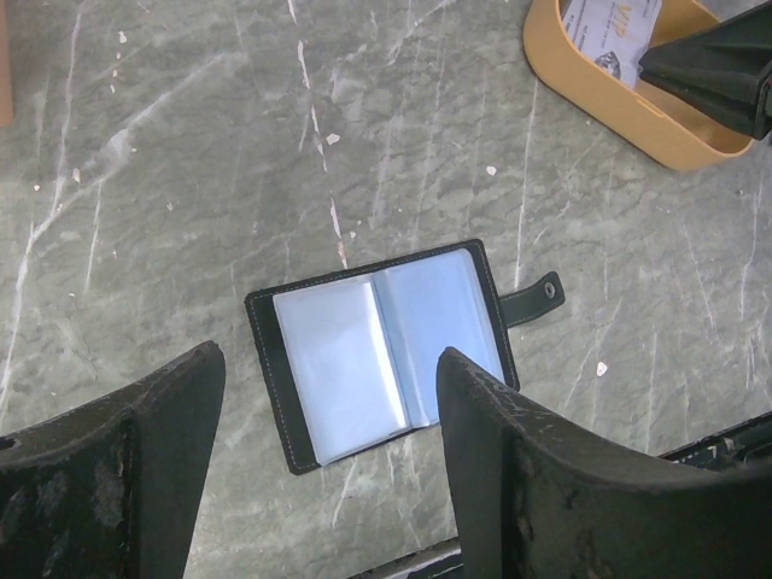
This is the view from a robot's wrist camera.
Horizontally, the black card holder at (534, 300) is offset from the gripper to the right.
The range from the camera to the black card holder is 351 millimeters.
